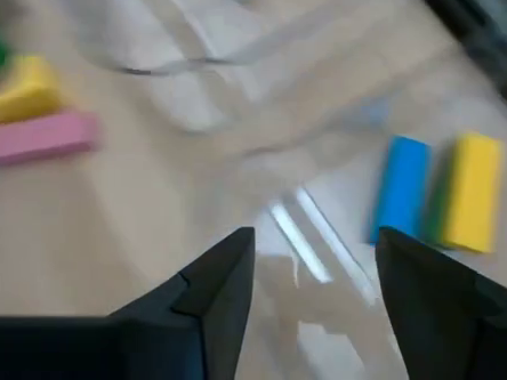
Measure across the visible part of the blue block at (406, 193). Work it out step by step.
True span ≈ 3.1 cm
Edge pixels: (378, 188), (424, 197)
Span in pixels = sqrt((424 - 378)^2 + (197 - 188)^2) = 47 px
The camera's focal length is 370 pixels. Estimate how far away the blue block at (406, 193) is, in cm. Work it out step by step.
Depth = focal length * true span / span in pixels = 370 * 3.1 / 47 = 24.4 cm
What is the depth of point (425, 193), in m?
0.264
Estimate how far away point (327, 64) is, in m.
0.290
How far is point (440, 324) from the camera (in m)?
0.071
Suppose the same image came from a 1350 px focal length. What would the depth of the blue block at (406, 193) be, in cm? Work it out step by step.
Depth = focal length * true span / span in pixels = 1350 * 3.1 / 47 = 89.0 cm
